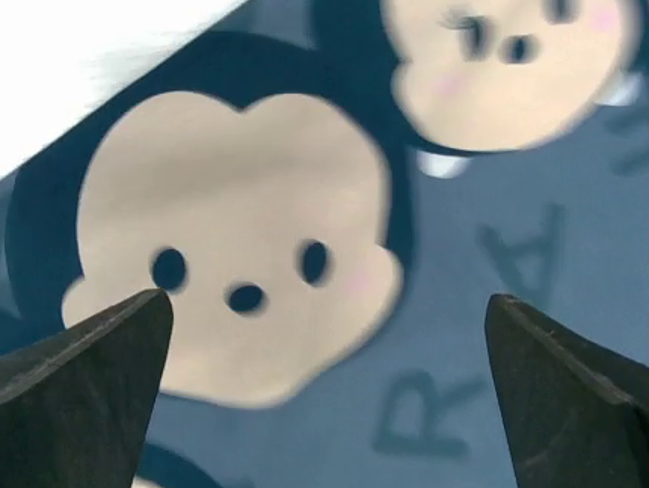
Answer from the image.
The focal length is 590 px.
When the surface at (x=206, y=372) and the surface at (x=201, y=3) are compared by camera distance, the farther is the surface at (x=206, y=372).
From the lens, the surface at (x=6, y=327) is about 22 centimeters away.
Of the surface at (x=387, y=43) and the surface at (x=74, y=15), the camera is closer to the surface at (x=74, y=15).
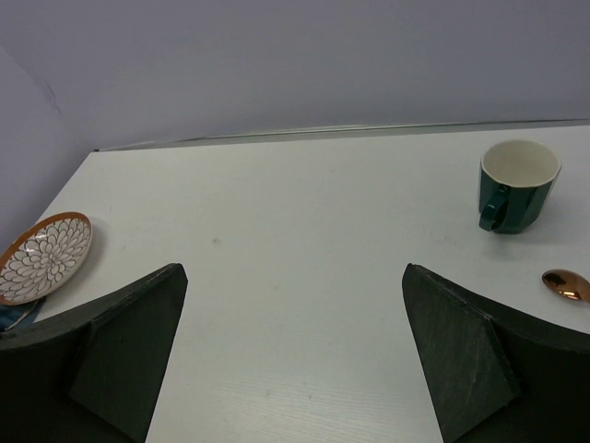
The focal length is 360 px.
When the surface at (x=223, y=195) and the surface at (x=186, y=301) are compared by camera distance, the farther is the surface at (x=223, y=195).
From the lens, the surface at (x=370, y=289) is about 49 centimeters away.
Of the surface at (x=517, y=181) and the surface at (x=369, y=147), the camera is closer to the surface at (x=517, y=181).
